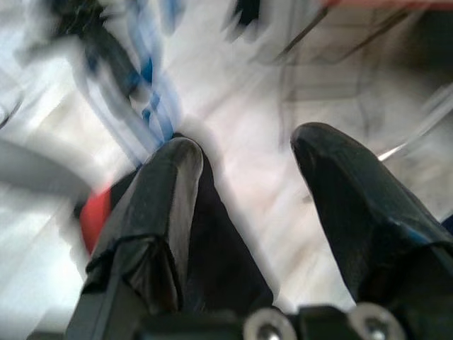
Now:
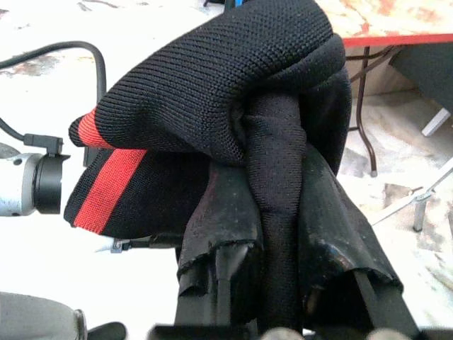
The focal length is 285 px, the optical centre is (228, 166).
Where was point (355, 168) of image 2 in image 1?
hidden
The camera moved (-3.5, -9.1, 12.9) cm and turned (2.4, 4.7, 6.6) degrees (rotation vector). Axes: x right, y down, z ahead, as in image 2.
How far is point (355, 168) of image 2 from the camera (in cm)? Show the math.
Same point in image 1: hidden, so can't triangulate
Depth by eye ~ 123.0 cm
